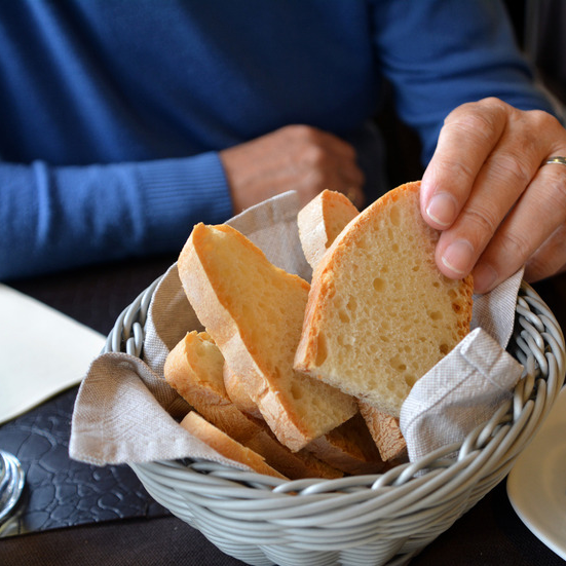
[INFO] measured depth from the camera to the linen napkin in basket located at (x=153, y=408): 37 cm.
